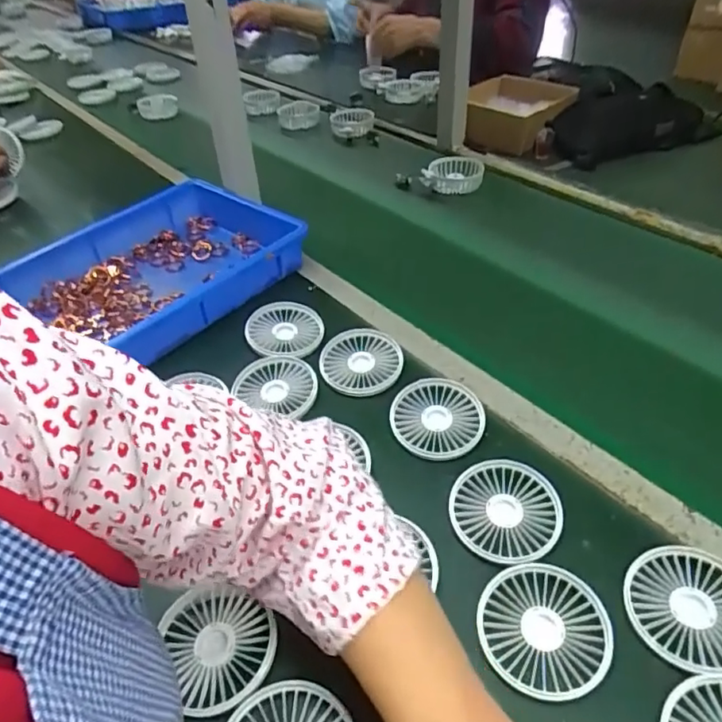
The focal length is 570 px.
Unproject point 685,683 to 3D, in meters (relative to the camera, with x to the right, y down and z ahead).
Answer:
(0.210, 0.209, 0.370)

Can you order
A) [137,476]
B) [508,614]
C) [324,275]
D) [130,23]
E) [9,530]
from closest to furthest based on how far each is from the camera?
[9,530]
[137,476]
[508,614]
[324,275]
[130,23]

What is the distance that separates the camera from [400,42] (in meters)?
1.34

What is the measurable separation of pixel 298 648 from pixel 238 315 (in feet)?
1.40

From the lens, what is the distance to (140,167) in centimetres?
100.7

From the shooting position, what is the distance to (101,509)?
238mm

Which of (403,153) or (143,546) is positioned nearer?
(143,546)

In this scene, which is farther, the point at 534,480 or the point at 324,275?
the point at 324,275

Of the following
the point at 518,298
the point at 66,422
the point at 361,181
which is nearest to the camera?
the point at 66,422

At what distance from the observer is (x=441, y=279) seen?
92.4cm

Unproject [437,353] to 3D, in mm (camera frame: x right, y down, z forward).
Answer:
(85, -8, 633)

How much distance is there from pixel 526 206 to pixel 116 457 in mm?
785

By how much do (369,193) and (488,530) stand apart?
0.64m

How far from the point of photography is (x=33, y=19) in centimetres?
176.8

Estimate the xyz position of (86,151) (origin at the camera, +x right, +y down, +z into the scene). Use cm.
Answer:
(-50.3, -38.4, 103.7)

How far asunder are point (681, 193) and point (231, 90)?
710mm

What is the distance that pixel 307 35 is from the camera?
57.96 inches

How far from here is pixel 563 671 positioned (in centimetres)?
38.0

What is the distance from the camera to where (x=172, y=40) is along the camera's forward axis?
1.48 m

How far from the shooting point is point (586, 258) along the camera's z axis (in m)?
0.79

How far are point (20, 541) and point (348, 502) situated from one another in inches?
6.88

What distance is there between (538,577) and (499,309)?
53.6cm

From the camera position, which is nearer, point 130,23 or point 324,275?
point 324,275
